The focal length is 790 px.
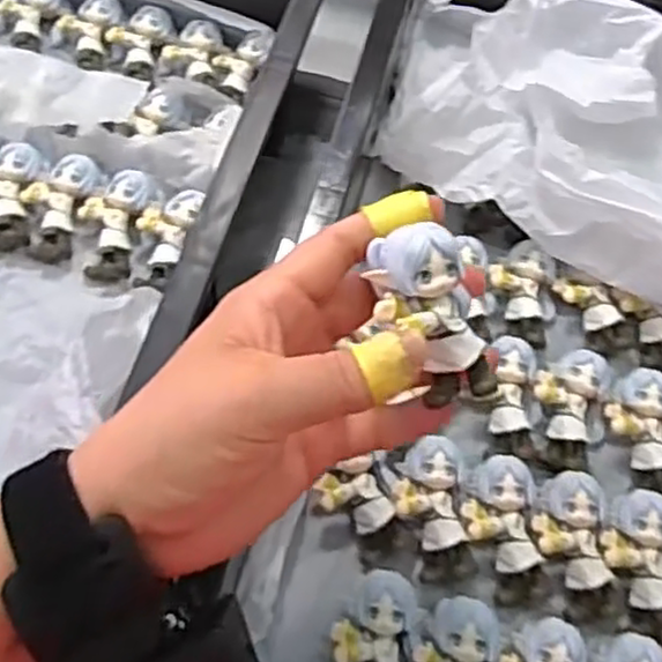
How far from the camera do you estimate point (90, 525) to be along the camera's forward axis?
0.765 ft

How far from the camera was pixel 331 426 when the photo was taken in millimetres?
282

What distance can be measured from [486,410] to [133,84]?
0.910ft

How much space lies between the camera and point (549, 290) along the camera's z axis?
0.45m

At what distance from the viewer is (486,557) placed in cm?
39.6

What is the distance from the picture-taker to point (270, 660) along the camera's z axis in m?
0.37

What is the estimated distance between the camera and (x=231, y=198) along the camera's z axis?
1.201ft

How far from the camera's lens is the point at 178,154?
1.458 feet

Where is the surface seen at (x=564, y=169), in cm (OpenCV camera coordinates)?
(12.6, -8.9, 41.1)

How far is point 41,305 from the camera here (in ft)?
1.40

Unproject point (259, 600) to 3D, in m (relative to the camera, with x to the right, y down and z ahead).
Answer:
(-0.029, 0.105, 0.355)

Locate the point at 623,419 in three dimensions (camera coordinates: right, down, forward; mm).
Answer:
(150, 41, 414)

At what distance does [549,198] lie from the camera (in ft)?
1.40
